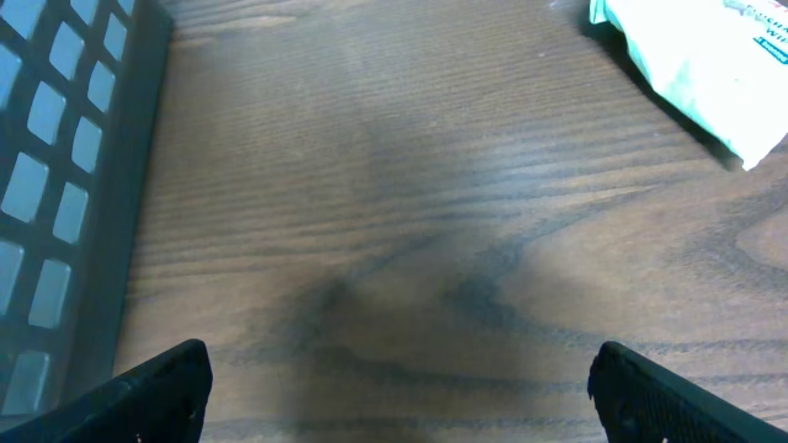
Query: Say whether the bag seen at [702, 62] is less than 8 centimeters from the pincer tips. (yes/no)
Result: No.
